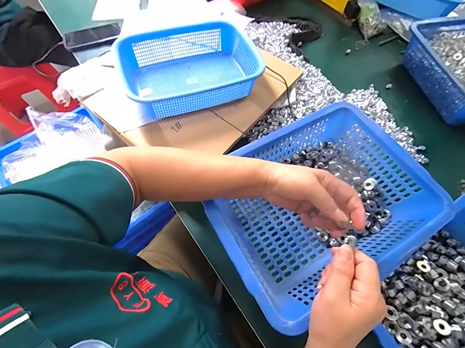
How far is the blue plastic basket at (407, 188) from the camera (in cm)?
40.6
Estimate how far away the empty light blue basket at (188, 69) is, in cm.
48.2
